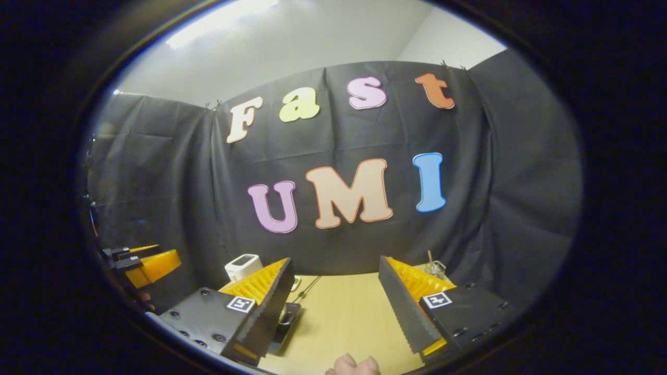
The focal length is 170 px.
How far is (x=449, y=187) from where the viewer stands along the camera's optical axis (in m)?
0.664

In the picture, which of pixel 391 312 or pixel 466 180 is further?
pixel 466 180

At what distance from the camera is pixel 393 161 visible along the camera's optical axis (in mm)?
702

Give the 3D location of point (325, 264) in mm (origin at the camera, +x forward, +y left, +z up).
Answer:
(820, 44, -439)

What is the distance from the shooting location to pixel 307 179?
0.774 metres

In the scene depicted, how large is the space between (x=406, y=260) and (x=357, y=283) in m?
0.292

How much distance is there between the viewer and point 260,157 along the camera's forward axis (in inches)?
31.65

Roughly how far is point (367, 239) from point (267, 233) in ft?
1.746

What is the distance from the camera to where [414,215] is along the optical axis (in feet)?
2.353

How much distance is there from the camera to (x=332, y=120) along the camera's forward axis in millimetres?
732

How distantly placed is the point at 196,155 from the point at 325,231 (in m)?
0.946

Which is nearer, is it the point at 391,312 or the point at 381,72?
the point at 391,312

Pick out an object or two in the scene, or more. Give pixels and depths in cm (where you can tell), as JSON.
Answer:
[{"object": "wooden table", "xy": [343, 317], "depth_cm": 46.0}, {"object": "cooktop", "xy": [289, 319]}]

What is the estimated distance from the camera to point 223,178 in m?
0.859

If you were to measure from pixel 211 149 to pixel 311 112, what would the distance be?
70.8cm

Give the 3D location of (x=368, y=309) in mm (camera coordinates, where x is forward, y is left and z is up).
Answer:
(488, -132, -518)

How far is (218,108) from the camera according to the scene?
0.847 metres

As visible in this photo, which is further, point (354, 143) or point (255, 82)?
point (255, 82)
